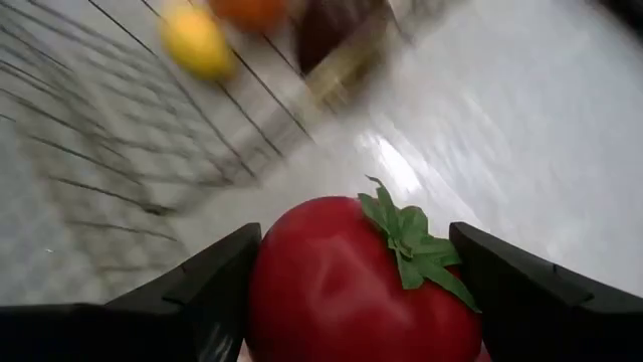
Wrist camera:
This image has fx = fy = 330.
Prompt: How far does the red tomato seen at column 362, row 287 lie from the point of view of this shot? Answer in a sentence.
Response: The red tomato seen at column 362, row 287 sits about 7.7 cm away.

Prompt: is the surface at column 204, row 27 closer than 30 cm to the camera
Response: yes

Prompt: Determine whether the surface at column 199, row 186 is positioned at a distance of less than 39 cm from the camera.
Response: yes

